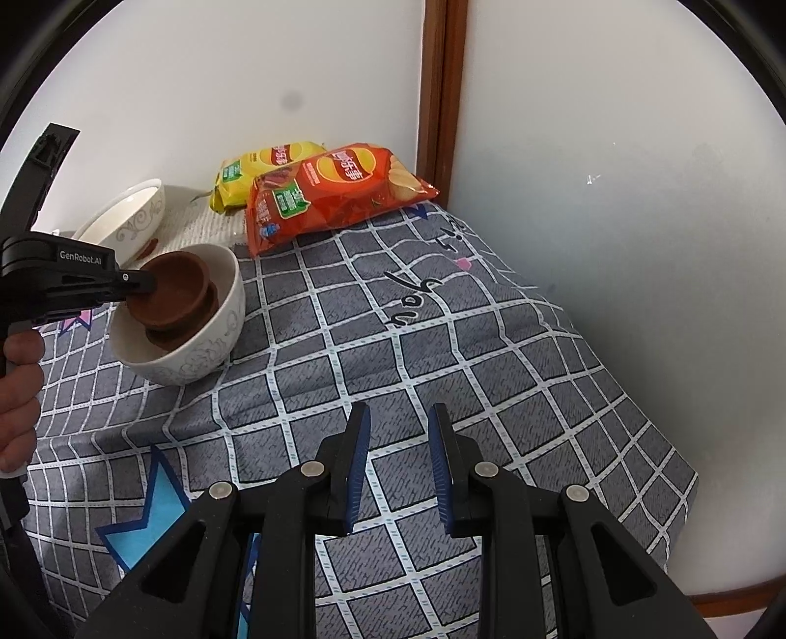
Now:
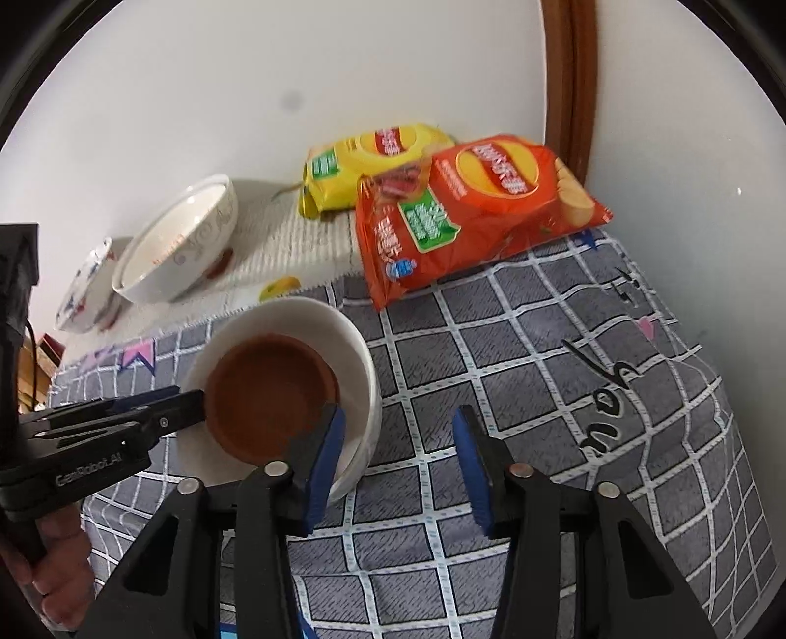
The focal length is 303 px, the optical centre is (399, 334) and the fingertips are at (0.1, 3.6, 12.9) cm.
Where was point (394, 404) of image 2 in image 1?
[258, 315]
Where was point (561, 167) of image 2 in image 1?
[395, 161]
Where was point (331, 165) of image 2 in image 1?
[236, 171]
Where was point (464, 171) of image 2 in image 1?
[321, 168]
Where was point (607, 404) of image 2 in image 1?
[411, 302]
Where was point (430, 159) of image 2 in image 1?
[300, 162]
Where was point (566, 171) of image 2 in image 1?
[400, 163]
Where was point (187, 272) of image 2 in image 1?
[124, 247]
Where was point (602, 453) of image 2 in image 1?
[400, 326]
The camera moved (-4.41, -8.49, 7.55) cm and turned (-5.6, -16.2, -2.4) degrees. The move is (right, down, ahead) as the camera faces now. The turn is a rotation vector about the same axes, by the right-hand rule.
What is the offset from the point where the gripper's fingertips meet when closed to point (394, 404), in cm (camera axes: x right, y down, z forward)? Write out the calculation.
Same point in image 1: (258, 315)
Lens distortion: small
With the camera's turn undone = (258, 315) rotated by (5.6, 16.2, 2.4) degrees = (353, 284)
Shift in y = 284 - 404 = -120 px
Pixels from centre = 284 - 334 = -50 px
Depth = (focal length · move down - pixels from centre · move ahead) / shift = (303 · (-8.49) - (-50) · 7.55) / (-120) = (-2572.47 - (-377.5)) / (-120) = -2194.97 / (-120) = 18.3 cm
Right of the camera = (x - centre x) · depth / focal length = (394 - 399) · 18.3 / 303 = -0.3 cm
Down from the camera = (y - centre y) · depth / focal length = (404 - 334) · 18.3 / 303 = 4.2 cm
Offset = (right, down, depth) - fingertips = (-0.3, 4.2, 18.3) - (0.1, 3.6, 12.9) = (-0.4, 0.6, 5.4) cm
Between the fingers? no
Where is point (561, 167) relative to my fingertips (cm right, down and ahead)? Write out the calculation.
Same point in image 1: (395, 161)
Lens distortion: too large to triangulate
Estimated depth ≈ 18.5 cm
Right of the camera ≈ 12.7 cm
Down from the camera ≈ -13.0 cm
Offset = (right, down, depth) - fingertips = (12.7, -13.0, 18.5) - (0.1, 3.6, 12.9) = (12.6, -16.6, 5.6) cm
Between the fingers? no
